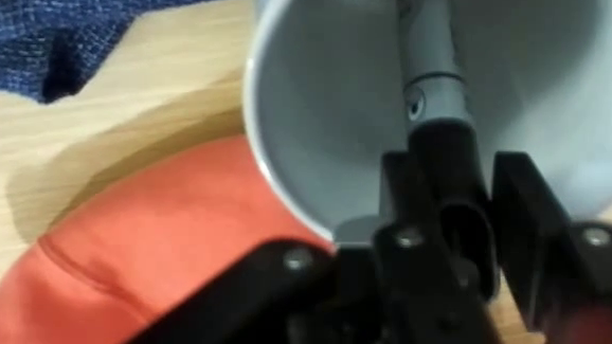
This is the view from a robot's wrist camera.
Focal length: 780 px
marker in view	Yes
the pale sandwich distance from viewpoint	No pale sandwich in view
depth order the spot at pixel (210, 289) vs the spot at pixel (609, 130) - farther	The spot at pixel (609, 130)
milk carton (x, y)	Not visible
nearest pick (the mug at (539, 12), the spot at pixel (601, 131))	The spot at pixel (601, 131)
